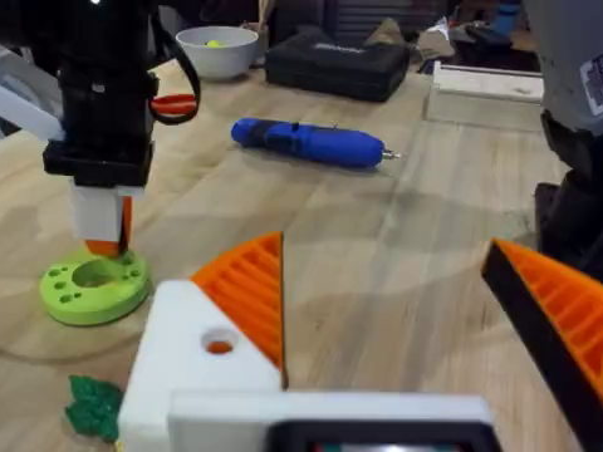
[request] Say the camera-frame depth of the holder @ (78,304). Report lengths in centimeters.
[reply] Roughly 35.6 cm.
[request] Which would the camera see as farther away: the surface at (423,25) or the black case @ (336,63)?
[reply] The surface at (423,25).
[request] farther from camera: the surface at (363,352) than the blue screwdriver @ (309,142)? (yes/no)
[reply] No.
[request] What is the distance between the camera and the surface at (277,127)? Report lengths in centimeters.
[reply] Roughly 60.9 cm.
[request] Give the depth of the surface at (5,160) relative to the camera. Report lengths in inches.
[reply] Roughly 22.9 in.
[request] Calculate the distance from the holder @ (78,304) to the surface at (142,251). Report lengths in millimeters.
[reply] Roughly 98 mm.
